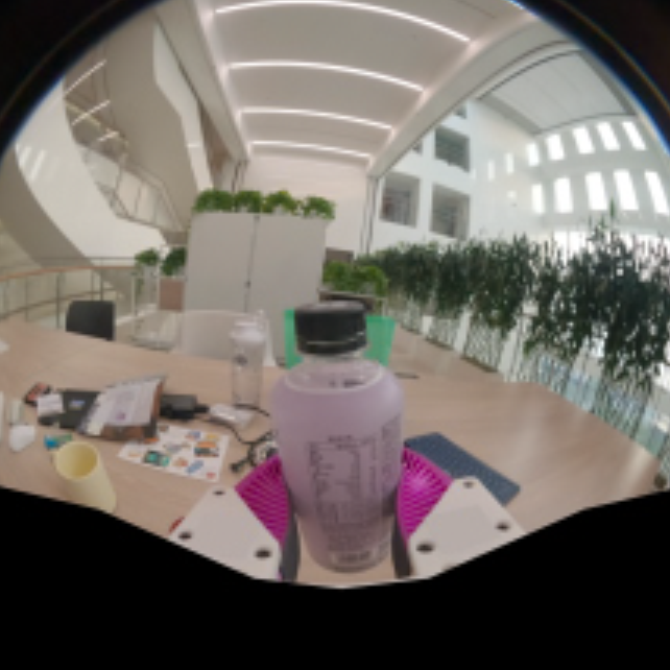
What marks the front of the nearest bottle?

It has a panel of small dark printed text.

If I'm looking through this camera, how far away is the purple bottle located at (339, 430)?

0.09 m

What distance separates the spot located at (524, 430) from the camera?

0.63 m

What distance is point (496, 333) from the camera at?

2.78 m

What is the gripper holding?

It is holding a bottle with a black cap between its jaws.

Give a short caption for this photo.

A gripper grasps a drink bottle at a cluttered table in a bright, plant-filled atrium.

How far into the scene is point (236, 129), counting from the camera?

4.51 m

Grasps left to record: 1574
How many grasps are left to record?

1574 grasps

